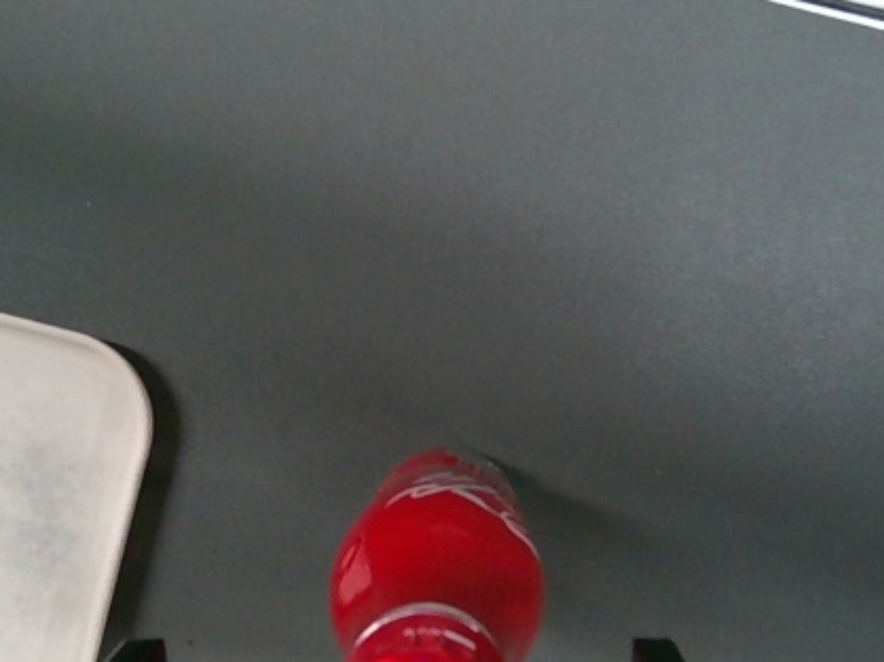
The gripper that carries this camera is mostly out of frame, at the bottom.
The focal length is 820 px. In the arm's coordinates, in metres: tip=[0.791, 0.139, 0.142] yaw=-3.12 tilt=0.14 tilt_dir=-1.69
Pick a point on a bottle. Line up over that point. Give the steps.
Bottle: pixel (438, 578)
Where the gripper would land: (389, 657)
Error right in the picture ≈ 0.009 m
Error up in the picture ≈ 0.013 m
Picture right, in the arm's axes = (cos(yaw), sin(yaw)) = (cos(-3.12), sin(-3.12)) = (-1.000, -0.022)
Picture up, in the arm's axes = (-sin(yaw), cos(yaw)) = (0.022, -1.000)
Move = error right × picture right + error up × picture up = 0.009 × (-1.000, -0.022) + 0.013 × (0.022, -1.000) = (-0.009, -0.013) m
Goal = tip + move = (0.791, 0.139) + (-0.009, -0.013) = (0.782, 0.126) m
Distance to move = √((-0.009)² + (-0.013)²) = 0.016 m
Already lined up (within 0.02 m)? 0.016 < 0.02, so yes
